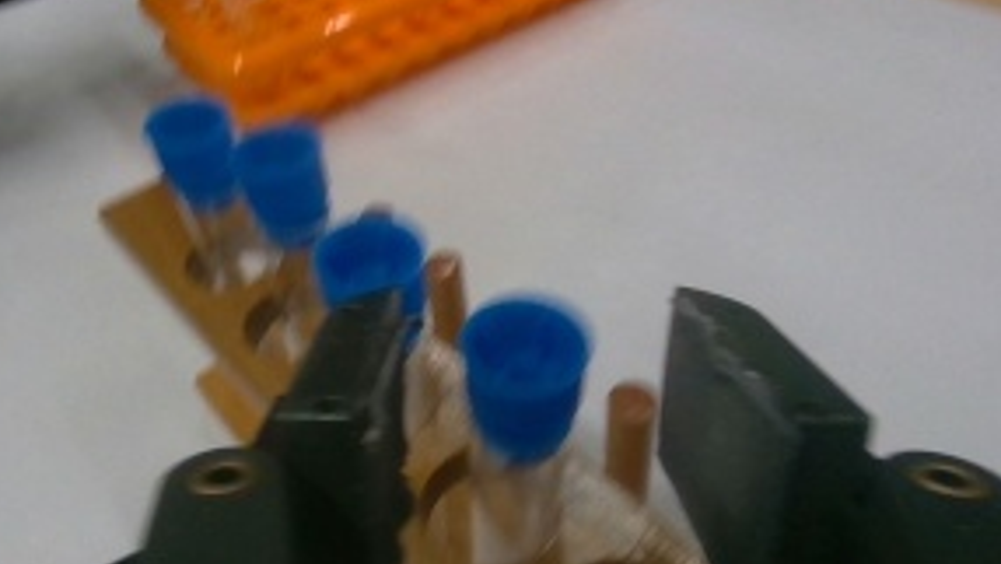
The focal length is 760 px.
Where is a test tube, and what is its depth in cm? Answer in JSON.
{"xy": [190, 134], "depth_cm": 14.4}
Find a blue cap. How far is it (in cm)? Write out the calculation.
Pixel: (526, 341)
Edge pixels: (519, 300), (540, 460)
Size in the image = sqrt((540 - 519)^2 + (460 - 300)^2) = 161 px
Physical size ≈ 2.1 cm
Depth = focal length * physical size / size in the image = 760 * 2.1 / 161 = 9.9 cm
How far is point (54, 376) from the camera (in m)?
0.281
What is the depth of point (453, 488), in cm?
13.4
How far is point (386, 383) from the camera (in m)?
0.077
